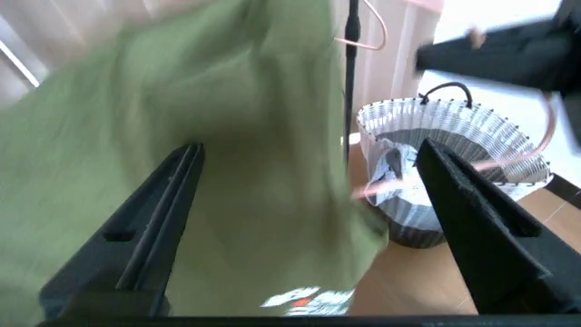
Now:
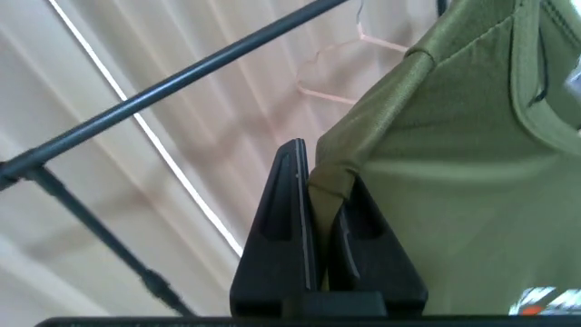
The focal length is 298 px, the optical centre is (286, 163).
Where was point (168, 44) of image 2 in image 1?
out of view
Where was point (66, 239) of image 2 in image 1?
out of view
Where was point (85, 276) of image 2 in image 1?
out of view
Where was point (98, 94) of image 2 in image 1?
out of view
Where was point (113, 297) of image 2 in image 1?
out of view
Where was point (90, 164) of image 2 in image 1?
out of view
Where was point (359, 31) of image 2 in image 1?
out of view
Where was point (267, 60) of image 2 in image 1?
out of view
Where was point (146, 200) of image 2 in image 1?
out of view
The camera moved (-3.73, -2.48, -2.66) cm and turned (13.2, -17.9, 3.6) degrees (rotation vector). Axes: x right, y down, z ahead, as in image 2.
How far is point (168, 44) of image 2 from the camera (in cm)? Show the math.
In image 1: out of view, so can't triangulate
Estimated depth ~ 66.2 cm
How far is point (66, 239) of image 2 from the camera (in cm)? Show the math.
In image 1: out of view, so can't triangulate
Estimated depth ~ 75.2 cm
